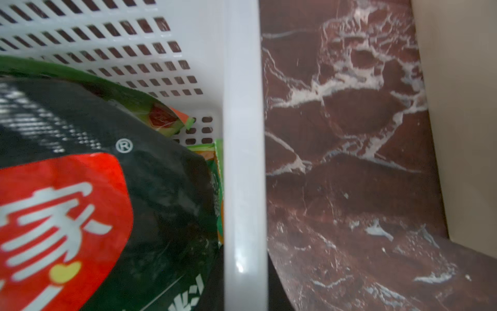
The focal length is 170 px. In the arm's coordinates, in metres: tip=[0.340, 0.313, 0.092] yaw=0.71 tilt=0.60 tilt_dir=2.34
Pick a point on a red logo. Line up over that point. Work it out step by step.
Red logo: pixel (66, 212)
Going straight down, the gripper lands at: (248, 219)
Error right in the image ≈ -0.071 m
Error up in the image ≈ 0.025 m
Image right, in the arm's axes = (cos(yaw), sin(yaw)) = (cos(0.71), sin(0.71)) = (0.758, 0.652)
Image up, in the arm's axes = (-sin(yaw), cos(yaw)) = (-0.652, 0.758)
Move = error right × image right + error up × image up = -0.071 × (0.758, 0.652) + 0.025 × (-0.652, 0.758) = (-0.070, -0.027) m
New position = tip + move = (0.340, 0.313) + (-0.070, -0.027) = (0.270, 0.286) m
Length of the move = √((-0.070)² + (-0.027)²) = 0.075 m
Lined up before the move (within 0.02 m)? 0.075 ≥ 0.02, so no
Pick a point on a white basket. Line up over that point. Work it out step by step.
White basket: pixel (156, 46)
Going straight down, the gripper lands at: (248, 219)
Error right in the image ≈ -0.058 m
Error up in the image ≈ 0.115 m
Image right, in the arm's axes = (cos(yaw), sin(yaw)) = (cos(0.71), sin(0.71)) = (0.758, 0.652)
Image up, in the arm's axes = (-sin(yaw), cos(yaw)) = (-0.652, 0.758)
Move = error right × image right + error up × image up = -0.058 × (0.758, 0.652) + 0.115 × (-0.652, 0.758) = (-0.119, 0.049) m
New position = tip + move = (0.340, 0.313) + (-0.119, 0.049) = (0.221, 0.362) m
Length of the move = √((-0.119)² + 0.049²) = 0.129 m
Lined up before the move (within 0.02 m)? 0.129 ≥ 0.02, so no
